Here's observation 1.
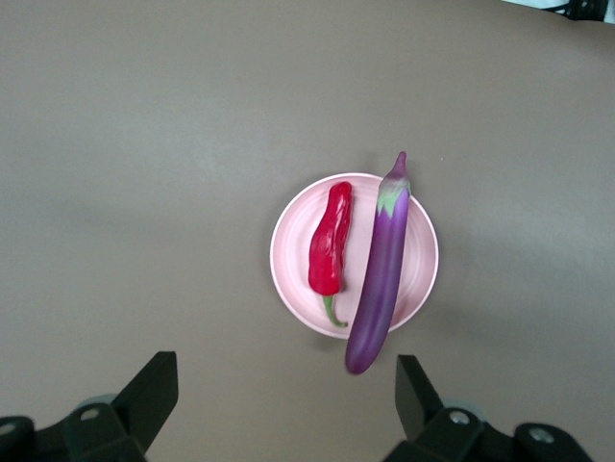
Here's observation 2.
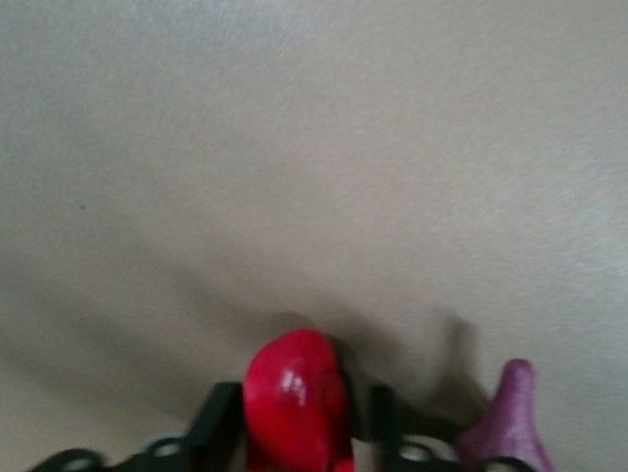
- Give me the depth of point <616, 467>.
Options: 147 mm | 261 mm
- 147 mm
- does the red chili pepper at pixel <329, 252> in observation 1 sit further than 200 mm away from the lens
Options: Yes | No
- Yes
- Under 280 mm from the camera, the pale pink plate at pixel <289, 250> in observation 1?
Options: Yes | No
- No
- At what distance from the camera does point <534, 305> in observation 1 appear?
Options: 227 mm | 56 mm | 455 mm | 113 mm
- 455 mm
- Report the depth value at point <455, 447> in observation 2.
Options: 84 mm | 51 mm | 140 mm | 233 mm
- 140 mm
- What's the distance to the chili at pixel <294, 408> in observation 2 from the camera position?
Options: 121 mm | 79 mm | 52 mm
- 121 mm
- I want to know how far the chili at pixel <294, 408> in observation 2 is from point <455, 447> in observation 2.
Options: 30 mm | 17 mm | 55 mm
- 55 mm
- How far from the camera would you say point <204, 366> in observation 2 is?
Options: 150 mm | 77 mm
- 150 mm
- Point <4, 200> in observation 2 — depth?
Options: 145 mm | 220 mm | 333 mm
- 145 mm
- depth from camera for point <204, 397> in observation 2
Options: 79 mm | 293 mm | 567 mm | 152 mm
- 152 mm
